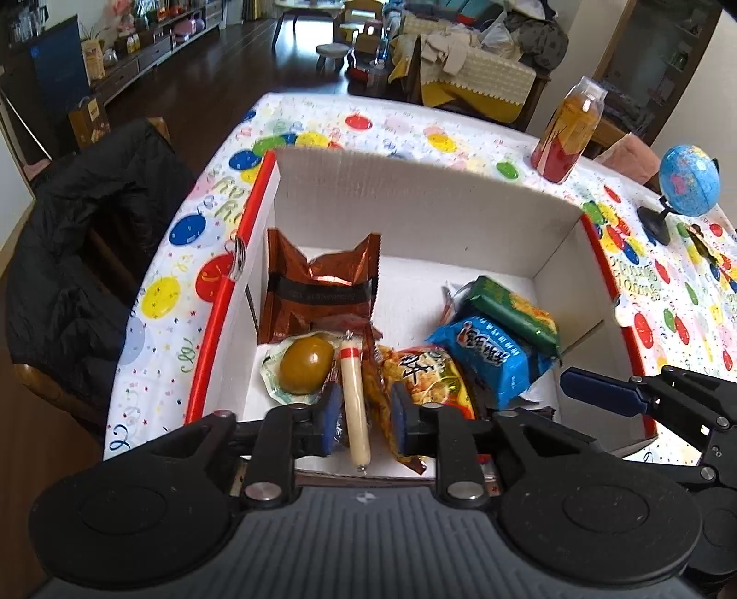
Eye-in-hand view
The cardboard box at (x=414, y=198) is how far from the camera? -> Close to 26.9cm.
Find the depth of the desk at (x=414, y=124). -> The depth is 48.4cm.
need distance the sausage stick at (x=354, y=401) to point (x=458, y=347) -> approx 8.5cm
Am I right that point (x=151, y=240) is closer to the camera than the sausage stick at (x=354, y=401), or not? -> No
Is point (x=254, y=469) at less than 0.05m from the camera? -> No
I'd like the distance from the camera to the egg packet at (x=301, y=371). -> It's 22.9cm away.
